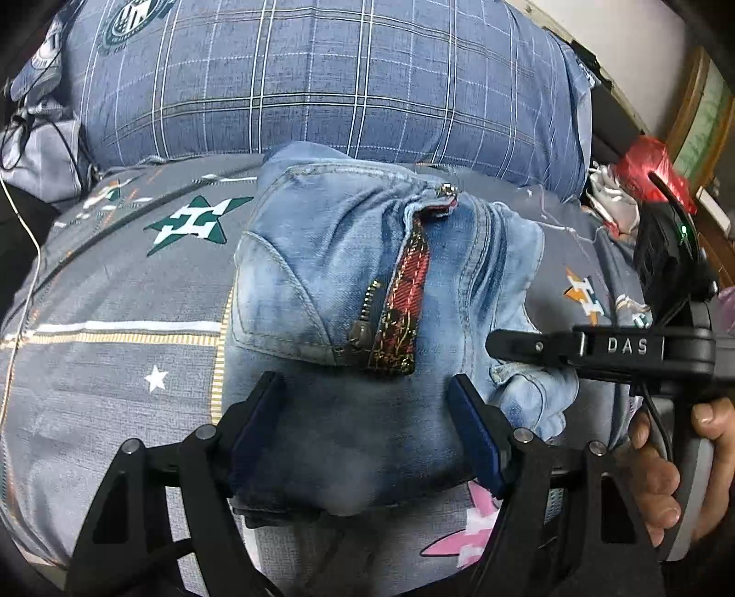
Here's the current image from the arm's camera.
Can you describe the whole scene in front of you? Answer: A folded piece of blue denim clothing with a zipper and a strip of red plaid lining lies on grey fabric decorated with stars and stripes. Behind it is a large, rounded bundle covered in blue plaid fabric, with a shiny red item off to the right. Black gripper fingers reach in from the bottom, and a hand holds a black device marked DAS on the right.
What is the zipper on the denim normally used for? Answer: It is used to fasten and unfasten an opening in the clothing.
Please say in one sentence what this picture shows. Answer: It shows a folded denim garment on star-patterned grey fabric, with black gripper fingers in front of it and a hand holding a black device at the right.
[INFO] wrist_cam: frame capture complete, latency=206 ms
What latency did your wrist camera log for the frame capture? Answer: The logged latency was 206 ms.
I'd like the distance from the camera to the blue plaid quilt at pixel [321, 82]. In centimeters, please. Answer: 33 cm.
